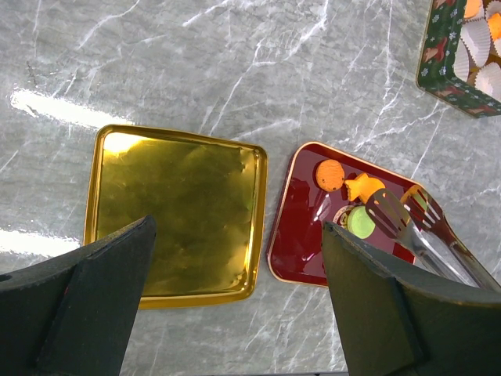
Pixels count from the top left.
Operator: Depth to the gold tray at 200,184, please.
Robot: 0.327 m
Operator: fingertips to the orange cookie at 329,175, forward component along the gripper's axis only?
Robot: 0.179 m
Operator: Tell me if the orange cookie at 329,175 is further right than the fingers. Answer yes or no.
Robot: yes
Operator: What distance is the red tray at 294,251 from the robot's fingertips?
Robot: 0.243 m
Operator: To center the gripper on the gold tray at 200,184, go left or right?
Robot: left
